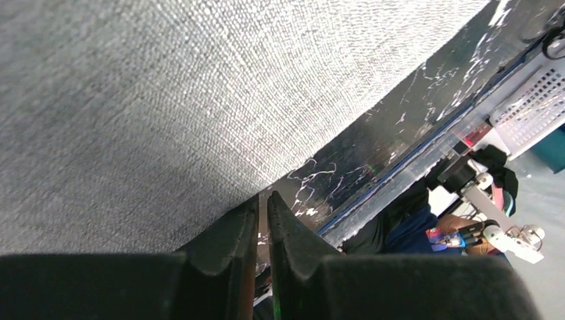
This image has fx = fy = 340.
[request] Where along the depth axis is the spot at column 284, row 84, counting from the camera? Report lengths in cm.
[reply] 9.8 cm
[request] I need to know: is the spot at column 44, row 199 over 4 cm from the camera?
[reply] Yes
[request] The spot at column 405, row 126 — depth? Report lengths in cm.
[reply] 27.3 cm
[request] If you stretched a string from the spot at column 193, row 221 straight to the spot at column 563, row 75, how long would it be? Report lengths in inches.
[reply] 31.6 in
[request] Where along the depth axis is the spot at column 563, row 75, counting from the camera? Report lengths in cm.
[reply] 66.2 cm
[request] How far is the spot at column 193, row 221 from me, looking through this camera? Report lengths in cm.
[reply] 12.6 cm
